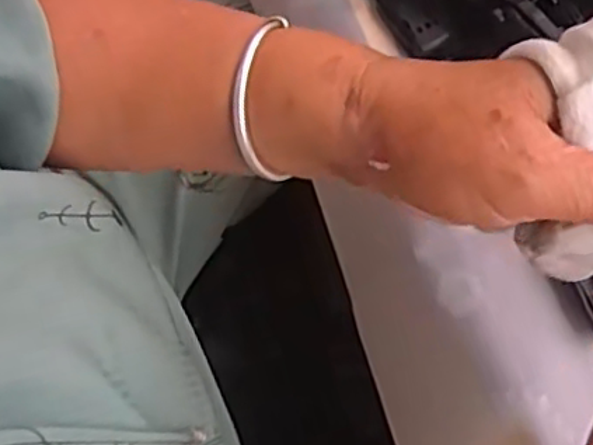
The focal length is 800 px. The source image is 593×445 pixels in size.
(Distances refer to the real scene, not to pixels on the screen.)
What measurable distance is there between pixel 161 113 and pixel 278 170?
5.0cm

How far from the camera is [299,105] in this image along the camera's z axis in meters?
0.275

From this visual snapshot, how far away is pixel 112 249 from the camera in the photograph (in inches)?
12.65

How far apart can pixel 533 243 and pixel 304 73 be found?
0.096m

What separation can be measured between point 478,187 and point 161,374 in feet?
0.522

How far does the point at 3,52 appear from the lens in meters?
0.279

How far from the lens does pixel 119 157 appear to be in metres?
0.338

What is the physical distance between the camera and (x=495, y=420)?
36.2cm

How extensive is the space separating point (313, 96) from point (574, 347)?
0.576 feet

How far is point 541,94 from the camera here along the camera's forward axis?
243 millimetres

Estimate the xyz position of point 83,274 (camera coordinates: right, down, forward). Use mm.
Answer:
(-77, 18, 296)

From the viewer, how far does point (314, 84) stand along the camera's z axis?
0.274 meters

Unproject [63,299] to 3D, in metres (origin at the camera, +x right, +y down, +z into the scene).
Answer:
(-0.079, 0.025, 0.280)

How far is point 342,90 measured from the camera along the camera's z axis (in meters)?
0.270

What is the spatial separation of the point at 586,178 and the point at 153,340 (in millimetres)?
185

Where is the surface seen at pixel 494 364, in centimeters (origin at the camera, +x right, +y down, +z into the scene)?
(8.8, 6.2, 36.8)

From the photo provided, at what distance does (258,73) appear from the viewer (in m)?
0.285
